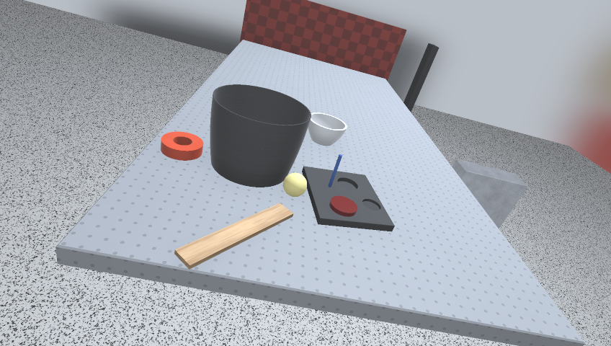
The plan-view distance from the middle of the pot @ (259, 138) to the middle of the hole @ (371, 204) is 22.6 cm.
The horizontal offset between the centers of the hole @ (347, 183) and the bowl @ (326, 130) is 19.8 cm.
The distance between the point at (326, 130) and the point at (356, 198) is 20.4 cm.
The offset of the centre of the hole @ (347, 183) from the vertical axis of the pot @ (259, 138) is 18.1 cm.
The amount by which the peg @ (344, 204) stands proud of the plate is 0.7 cm.
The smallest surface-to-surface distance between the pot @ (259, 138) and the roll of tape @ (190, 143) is 1.4 cm.
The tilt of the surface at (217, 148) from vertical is 7 degrees.
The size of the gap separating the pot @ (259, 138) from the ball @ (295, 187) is 1.0 cm.
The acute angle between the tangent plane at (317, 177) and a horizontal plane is 0 degrees.
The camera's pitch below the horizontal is 29 degrees.
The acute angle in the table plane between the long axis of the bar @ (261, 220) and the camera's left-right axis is 50 degrees.
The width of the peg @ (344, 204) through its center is 4.6 cm.
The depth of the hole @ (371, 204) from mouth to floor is 0.5 cm.
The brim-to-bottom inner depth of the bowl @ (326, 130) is 4.8 cm.
